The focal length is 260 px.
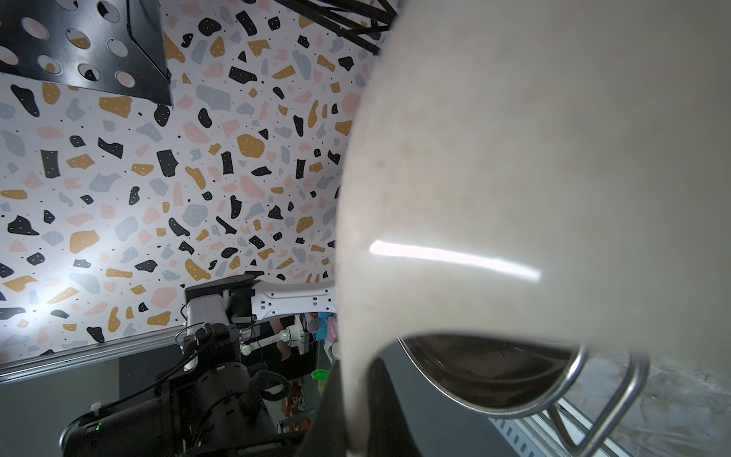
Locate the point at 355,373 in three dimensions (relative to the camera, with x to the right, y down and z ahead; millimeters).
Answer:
(-2, 42, 79)

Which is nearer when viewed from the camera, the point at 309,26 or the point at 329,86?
the point at 309,26

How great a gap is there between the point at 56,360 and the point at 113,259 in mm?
260

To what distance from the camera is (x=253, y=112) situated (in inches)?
25.07

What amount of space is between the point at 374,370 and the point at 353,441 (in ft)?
0.060

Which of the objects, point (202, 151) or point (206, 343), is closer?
point (206, 343)

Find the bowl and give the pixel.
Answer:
[534, 158]

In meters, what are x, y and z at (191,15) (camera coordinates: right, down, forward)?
(-0.346, -0.405, 0.524)

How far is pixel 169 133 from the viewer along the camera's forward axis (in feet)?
1.893

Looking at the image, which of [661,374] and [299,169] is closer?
[661,374]

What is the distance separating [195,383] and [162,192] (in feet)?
1.796

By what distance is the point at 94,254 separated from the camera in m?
0.594

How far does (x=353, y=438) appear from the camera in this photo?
0.073 m

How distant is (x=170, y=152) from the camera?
58.9cm

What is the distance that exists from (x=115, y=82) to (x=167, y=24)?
0.642ft

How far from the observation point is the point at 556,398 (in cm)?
18.4

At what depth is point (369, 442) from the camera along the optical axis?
70 mm

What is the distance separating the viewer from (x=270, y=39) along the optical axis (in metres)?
0.597
